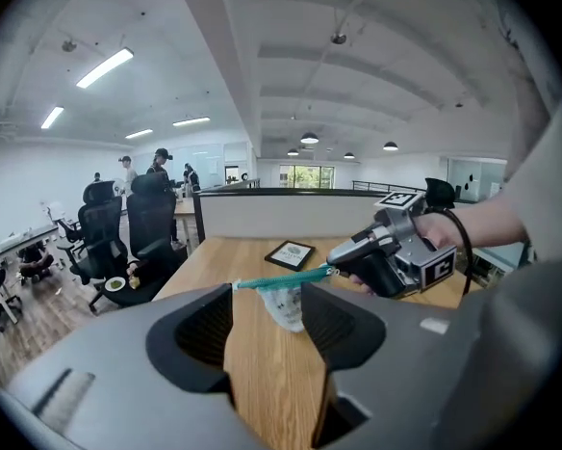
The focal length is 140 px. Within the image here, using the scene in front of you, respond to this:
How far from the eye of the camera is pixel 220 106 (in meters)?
3.831

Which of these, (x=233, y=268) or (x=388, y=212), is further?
(x=233, y=268)

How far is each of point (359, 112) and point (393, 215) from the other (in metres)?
6.380

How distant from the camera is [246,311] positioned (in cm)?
35.8

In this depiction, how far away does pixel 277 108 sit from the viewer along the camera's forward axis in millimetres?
4334

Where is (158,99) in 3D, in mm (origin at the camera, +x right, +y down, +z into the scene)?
(-3753, -3872, 2635)

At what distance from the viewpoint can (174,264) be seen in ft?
3.225

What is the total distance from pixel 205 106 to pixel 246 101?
3.671 meters

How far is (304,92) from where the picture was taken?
11.534 feet

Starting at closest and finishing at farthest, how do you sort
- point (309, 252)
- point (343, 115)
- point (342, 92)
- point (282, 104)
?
point (309, 252) < point (342, 92) < point (282, 104) < point (343, 115)

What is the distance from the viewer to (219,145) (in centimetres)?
480.6

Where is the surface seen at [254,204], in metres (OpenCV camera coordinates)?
(-0.145, -0.111, 0.779)

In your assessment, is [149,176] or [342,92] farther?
[342,92]

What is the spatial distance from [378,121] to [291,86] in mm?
4019

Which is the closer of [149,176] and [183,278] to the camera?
[183,278]

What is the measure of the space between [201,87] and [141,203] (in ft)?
14.231

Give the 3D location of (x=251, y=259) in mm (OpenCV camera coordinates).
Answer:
(-125, 151, 610)

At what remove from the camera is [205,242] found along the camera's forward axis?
735 mm

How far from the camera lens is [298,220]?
32.75 inches

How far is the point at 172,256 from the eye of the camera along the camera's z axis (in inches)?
38.31

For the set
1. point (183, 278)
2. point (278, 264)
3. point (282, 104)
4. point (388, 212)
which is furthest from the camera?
point (282, 104)

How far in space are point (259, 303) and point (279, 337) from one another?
4.79 inches

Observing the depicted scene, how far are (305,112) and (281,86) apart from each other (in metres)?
1.652
